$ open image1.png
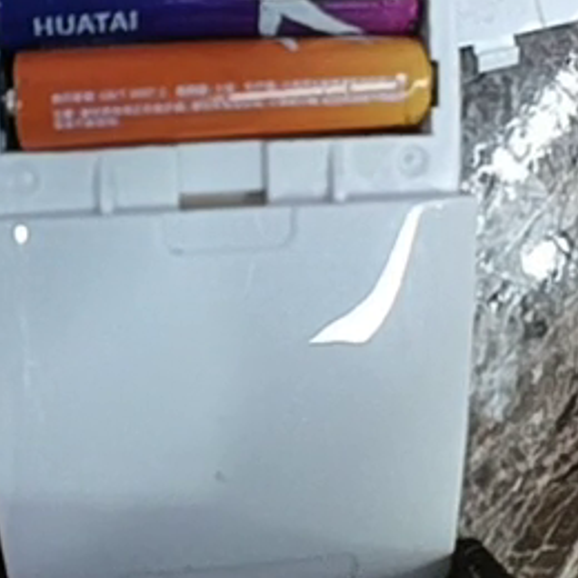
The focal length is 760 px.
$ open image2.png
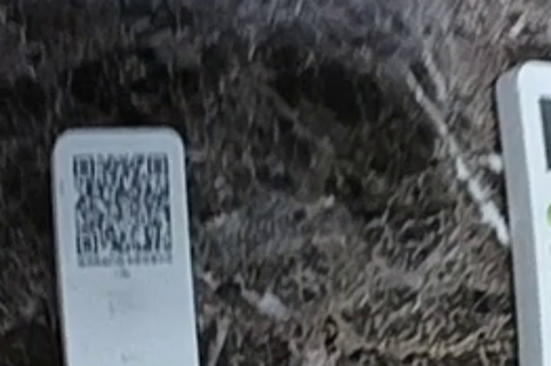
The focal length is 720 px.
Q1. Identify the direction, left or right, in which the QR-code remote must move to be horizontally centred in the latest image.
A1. Right.

